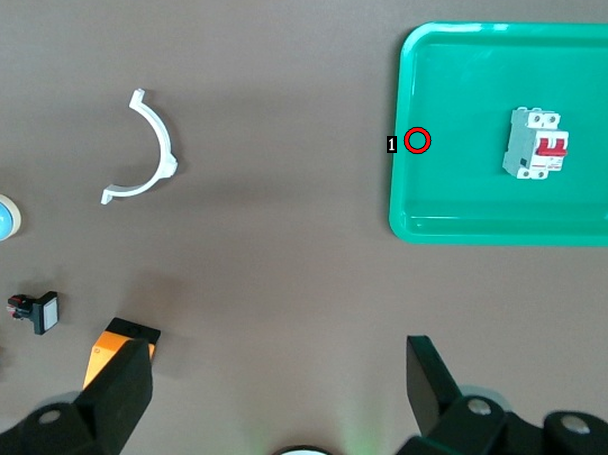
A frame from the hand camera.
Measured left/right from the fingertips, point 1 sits 15.0 cm right.
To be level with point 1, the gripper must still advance 38.1 cm.
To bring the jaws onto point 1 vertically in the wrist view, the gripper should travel 7.3 cm up.
